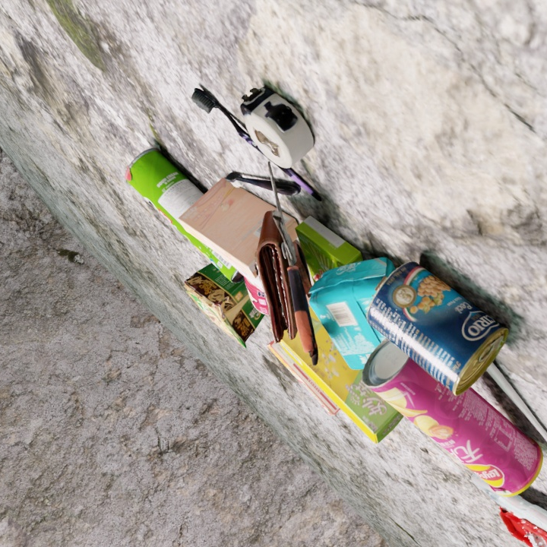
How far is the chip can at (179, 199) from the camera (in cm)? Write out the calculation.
Opposite edges: (127, 167), (240, 277)
Physical size across the view ≈ 23.5 cm
Size in the image = √((240 - 127)² + (277 - 167)²) = 158 px
Focal length ≈ 700 px
Distance = focal length × physical size / size in the image = 700 × 23.5 / 158 = 104.1 cm
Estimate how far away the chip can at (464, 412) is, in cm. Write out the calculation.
Opposite edges: (373, 350), (534, 481)
Physical size across the view ≈ 21.6 cm
Size in the image = √((534 - 373)² + (481 - 350)²) = 208 px
Distance = focal length × physical size / size in the image = 700 × 21.6 / 208 = 72.7 cm
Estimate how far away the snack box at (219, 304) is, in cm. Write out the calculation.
Opposite edges: (194, 273), (253, 332)
Physical size across the view ≈ 13.7 cm
Size in the image = √((253 - 194)² + (332 - 273)²) = 83 px
Distance = focal length × physical size / size in the image = 700 × 13.7 / 83 = 115.5 cm
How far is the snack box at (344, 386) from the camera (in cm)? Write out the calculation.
Opposite edges: (286, 334), (379, 442)
Physical size across the view ≈ 20.7 cm
Size in the image = √((379 - 286)² + (442 - 334)²) = 143 px
Distance = focal length × physical size / size in the image = 700 × 20.7 / 143 = 101.3 cm
